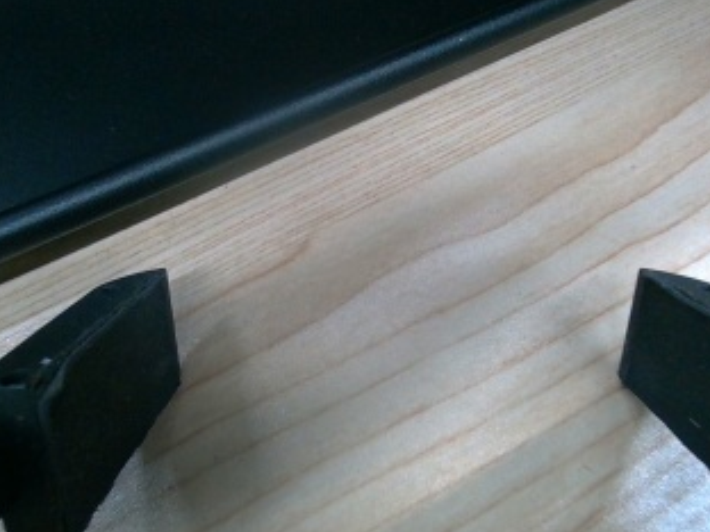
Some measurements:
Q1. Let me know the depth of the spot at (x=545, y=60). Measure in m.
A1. Roughly 0.152 m

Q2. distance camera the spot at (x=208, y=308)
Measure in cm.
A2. Roughly 11.9 cm

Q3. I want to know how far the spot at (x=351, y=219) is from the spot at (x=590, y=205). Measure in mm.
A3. Roughly 64 mm

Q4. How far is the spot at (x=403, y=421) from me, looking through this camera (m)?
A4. Roughly 0.109 m

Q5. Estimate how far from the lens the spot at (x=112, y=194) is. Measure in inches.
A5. Roughly 4.0 in

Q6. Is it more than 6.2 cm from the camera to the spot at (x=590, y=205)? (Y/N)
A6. Y

